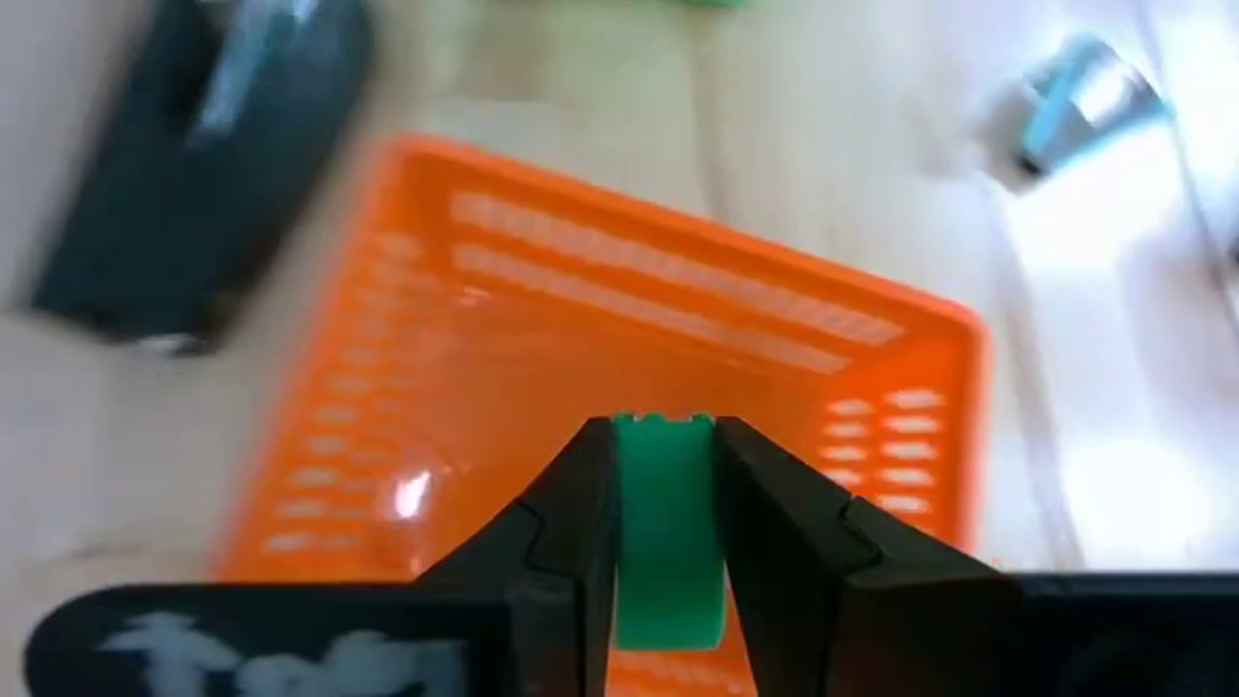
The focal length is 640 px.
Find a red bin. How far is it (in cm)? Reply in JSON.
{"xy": [579, 332], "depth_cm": 19.2}
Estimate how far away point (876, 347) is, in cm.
17.5
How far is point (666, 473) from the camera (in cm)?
10.0
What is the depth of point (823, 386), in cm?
19.9
